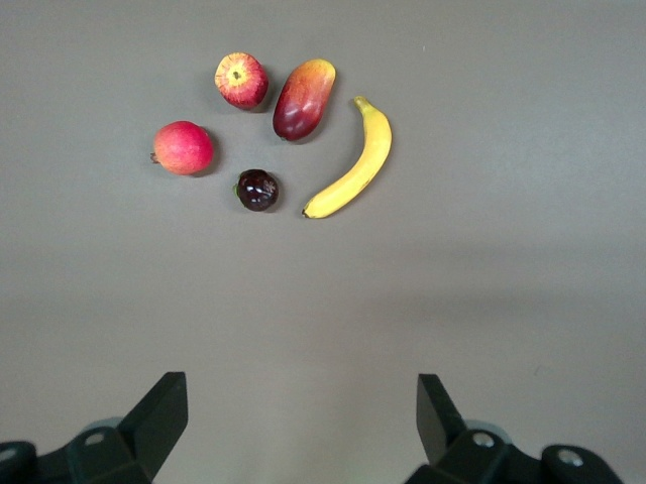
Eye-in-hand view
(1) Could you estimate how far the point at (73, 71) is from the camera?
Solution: approx. 58.5 centimetres
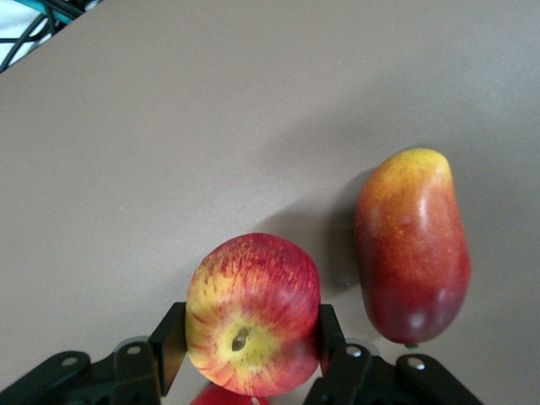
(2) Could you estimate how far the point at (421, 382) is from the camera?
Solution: approx. 9.7 centimetres
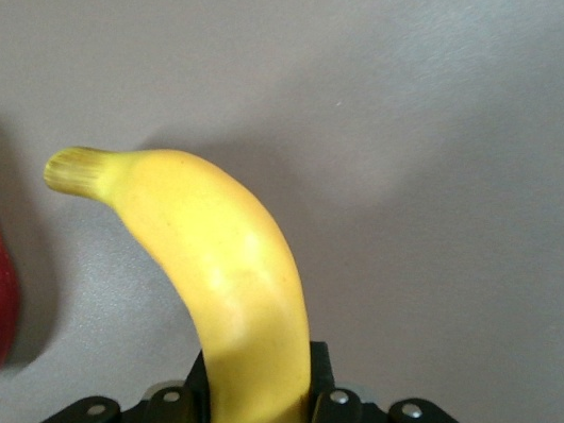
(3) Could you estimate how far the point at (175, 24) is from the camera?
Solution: approx. 19.0 centimetres
